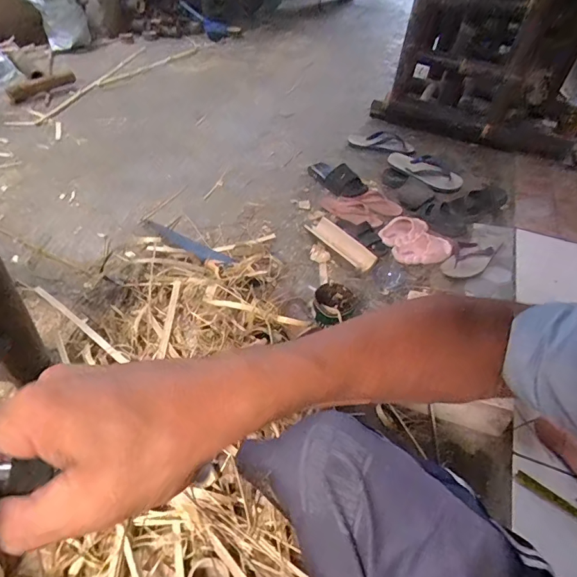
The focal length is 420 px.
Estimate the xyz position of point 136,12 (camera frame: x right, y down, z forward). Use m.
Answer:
(-0.782, -1.424, 2.165)

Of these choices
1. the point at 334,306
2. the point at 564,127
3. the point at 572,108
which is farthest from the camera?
the point at 564,127

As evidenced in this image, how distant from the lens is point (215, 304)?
0.877m

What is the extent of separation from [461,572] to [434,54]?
1.599m

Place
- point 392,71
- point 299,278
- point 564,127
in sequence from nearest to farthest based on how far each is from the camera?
1. point 299,278
2. point 564,127
3. point 392,71

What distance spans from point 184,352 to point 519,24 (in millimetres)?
1274

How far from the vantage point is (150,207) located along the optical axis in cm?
128.7

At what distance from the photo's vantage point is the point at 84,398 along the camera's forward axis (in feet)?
0.595

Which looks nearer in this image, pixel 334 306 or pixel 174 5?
pixel 334 306

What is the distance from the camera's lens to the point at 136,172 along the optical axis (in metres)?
1.438

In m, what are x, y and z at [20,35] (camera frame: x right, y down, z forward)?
(-1.211, -1.144, 1.898)

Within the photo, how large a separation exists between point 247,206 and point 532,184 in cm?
96.6

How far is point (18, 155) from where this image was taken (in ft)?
4.673

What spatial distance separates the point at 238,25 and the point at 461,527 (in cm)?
251.7

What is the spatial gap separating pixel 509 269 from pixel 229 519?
3.058 feet

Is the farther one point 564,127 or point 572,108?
point 564,127

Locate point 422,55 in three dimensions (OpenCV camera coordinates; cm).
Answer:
(48.5, -84.5, 152.2)

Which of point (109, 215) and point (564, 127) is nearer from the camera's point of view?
point (109, 215)

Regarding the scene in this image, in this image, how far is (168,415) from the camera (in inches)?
7.52

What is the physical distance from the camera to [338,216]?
1340mm

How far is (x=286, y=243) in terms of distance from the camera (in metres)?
1.243

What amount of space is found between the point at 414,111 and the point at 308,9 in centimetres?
76.8

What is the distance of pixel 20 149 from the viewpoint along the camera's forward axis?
1.450 m
